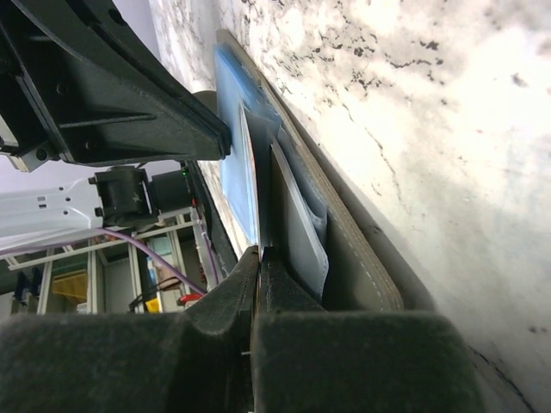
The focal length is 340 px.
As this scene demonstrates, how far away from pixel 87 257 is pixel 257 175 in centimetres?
307.5

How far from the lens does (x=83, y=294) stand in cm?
264.7

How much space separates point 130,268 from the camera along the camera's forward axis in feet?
9.360

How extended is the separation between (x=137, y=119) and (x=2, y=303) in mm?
3272

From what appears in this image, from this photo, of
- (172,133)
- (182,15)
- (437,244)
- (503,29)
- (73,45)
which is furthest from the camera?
(182,15)

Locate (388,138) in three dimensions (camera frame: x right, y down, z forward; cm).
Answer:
(2.4, -1.5, 7.3)

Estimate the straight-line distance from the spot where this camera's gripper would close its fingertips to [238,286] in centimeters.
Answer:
5.3

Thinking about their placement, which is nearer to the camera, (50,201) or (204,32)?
(204,32)

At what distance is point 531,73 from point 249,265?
9.2 cm

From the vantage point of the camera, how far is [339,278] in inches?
4.05

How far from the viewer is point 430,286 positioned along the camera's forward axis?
0.238 ft

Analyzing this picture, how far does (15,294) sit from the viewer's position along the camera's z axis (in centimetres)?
258.4

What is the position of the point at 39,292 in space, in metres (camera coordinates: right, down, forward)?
(-1.905, 0.670, 2.656)

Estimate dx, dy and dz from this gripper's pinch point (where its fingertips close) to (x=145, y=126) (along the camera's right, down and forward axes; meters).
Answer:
(-0.061, -0.061, 0.020)

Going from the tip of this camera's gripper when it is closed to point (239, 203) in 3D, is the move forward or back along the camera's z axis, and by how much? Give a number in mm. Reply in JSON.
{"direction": "forward", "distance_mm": 37}

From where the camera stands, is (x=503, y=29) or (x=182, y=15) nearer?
(x=503, y=29)

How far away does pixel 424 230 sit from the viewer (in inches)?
2.74

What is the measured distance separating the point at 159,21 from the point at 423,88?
53.2 centimetres

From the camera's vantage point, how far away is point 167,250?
104.83 inches

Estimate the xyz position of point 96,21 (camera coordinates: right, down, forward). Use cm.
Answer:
(-8.3, -8.6, 15.3)

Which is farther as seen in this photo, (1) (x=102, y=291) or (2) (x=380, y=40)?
(1) (x=102, y=291)

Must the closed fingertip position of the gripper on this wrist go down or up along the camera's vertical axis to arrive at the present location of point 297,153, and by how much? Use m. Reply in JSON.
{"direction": "up", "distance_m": 0.038}

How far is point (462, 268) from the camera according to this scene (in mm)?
63

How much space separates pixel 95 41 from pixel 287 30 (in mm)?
94

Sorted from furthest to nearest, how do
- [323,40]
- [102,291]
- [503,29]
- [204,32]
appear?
[102,291] > [204,32] > [323,40] > [503,29]

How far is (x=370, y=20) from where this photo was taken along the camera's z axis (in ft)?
0.226

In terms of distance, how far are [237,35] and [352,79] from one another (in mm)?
98
